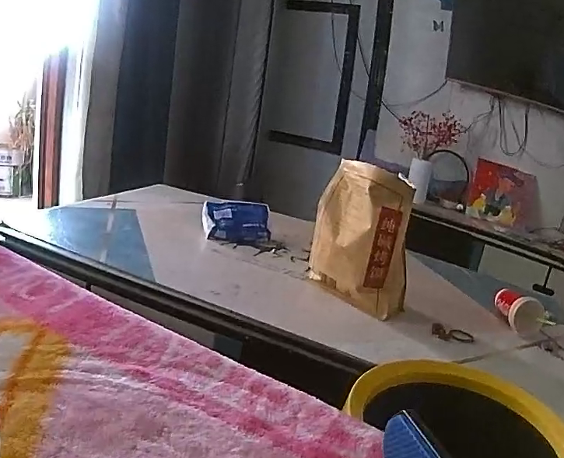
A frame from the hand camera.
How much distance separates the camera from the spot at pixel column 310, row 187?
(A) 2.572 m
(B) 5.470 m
A
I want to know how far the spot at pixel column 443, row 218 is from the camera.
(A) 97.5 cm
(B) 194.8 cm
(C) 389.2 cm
B
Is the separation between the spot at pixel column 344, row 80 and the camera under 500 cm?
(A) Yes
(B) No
A
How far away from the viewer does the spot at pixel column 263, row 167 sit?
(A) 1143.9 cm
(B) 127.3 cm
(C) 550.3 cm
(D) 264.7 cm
D
